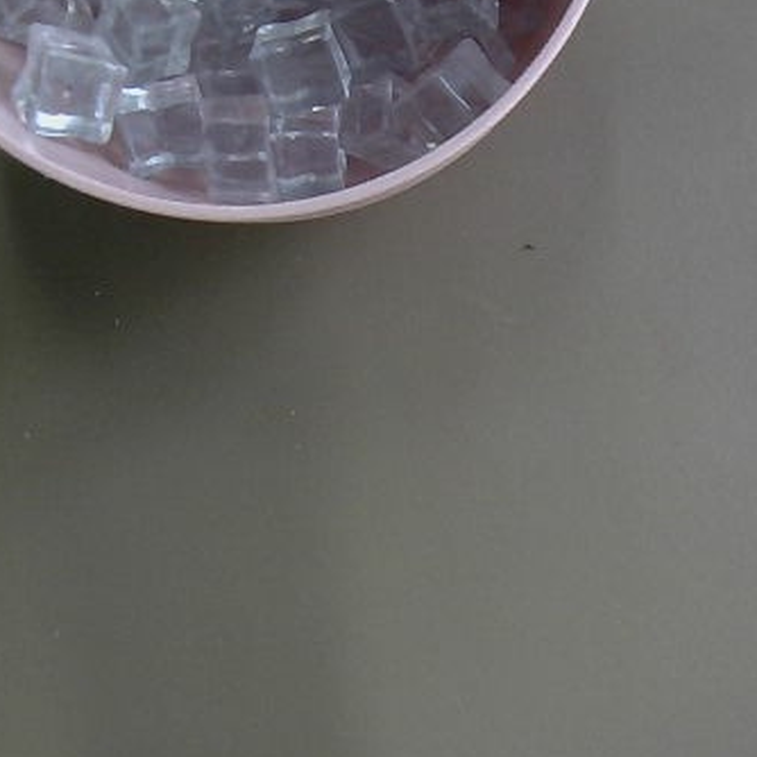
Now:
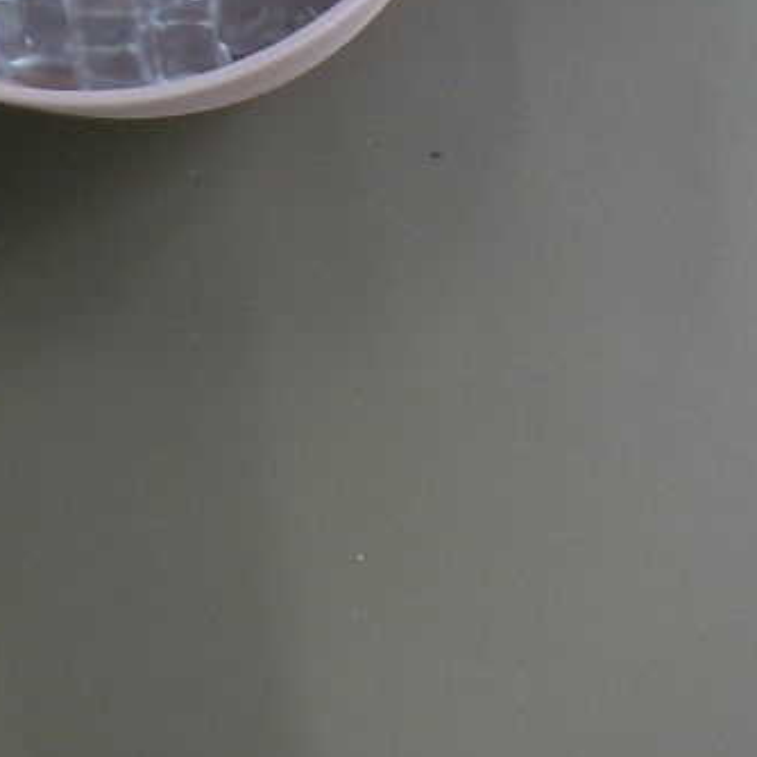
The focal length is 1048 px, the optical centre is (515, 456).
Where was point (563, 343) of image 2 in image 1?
[644, 428]
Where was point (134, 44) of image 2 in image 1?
[262, 150]
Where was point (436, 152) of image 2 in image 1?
[528, 245]
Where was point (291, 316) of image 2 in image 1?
[386, 396]
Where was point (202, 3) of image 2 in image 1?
[327, 113]
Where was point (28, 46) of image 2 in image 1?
[164, 149]
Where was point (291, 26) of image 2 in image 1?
[406, 138]
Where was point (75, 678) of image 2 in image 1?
[170, 736]
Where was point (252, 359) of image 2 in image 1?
[349, 436]
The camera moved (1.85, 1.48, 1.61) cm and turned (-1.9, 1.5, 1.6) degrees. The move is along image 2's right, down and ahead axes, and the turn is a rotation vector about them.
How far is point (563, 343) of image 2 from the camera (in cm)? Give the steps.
Match in image 1: (644, 428)
Lens distortion: small
With the camera's turn undone = (644, 428) rotated by (1.9, -1.5, -1.6) degrees = (615, 390)
Shift in x = 615 - 563 = 52 px
Pixels from centre = 615 - 515 = 100 px
Depth = (focal length · move right - pixels from centre · move ahead) / shift = (1048 · 1.85 - 100 · 1.61) / 52 = (1938.8 - 161) / 52 = 1777.8 / 52 = 34.2 cm
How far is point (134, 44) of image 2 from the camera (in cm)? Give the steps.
Match in image 1: (262, 150)
Lens distortion: small
With the camera's turn undone = (262, 150) rotated by (1.9, -1.5, -1.6) degrees = (221, 117)
Shift in x = 221 - 134 = 87 px
Pixels from centre = 221 - 515 = -294 px
Depth = (focal length · move right - pixels from centre · move ahead) / shift = (1048 · 1.85 - (-294) · 1.61) / 87 = (1938.8 - (-473.34)) / 87 = 2412.14 / 87 = 27.7 cm
